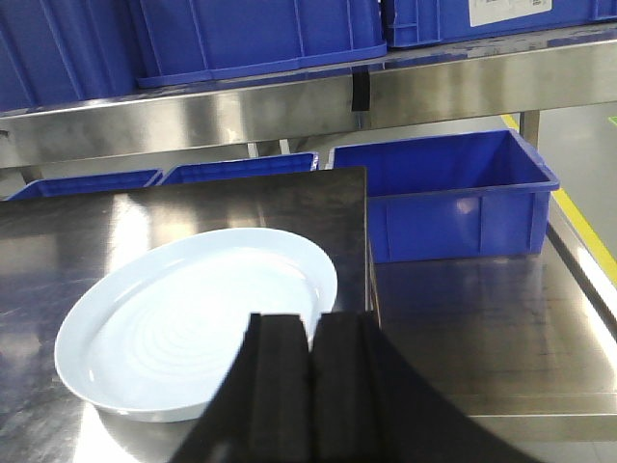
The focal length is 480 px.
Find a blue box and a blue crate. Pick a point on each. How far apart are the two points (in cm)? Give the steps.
Blue box: at (194, 40), depth ~ 63.8 cm
Blue crate: at (468, 195), depth ~ 103.0 cm
Difference across the image ~ 52.8 cm
Depth difference = 103.0 - 63.8 = 39.2 cm
Total distance = sqrt(difference across the image**2 + depth difference**2) = sqrt(52.8**2 + 39.2**2) = 65.8 cm
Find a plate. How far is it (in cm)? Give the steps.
Pixel: (148, 342)
Opposite edges: (78, 396), (308, 239)
Size in pixels = sqrt((308 - 78)**2 + (396 - 239)**2) = 278 px
Physical size ~ 18.4 cm
Distance from the camera = focal length * physical size / size in pixels = 480 * 18.4 / 278 = 31.8 cm
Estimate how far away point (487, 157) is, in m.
1.192
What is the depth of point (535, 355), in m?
0.793
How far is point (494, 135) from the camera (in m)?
1.169
